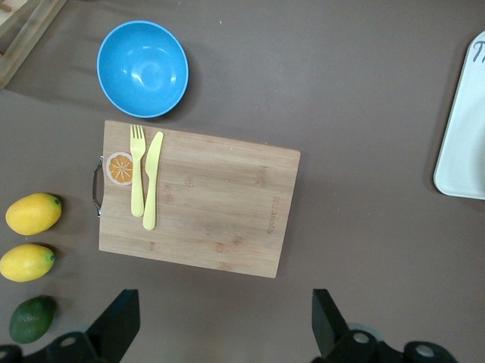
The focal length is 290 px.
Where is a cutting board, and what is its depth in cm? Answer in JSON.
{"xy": [224, 189], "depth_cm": 50.3}
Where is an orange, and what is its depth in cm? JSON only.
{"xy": [120, 162], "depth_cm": 49.4}
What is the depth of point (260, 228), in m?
0.517
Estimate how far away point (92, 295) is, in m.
0.568
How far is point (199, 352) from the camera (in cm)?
59.1
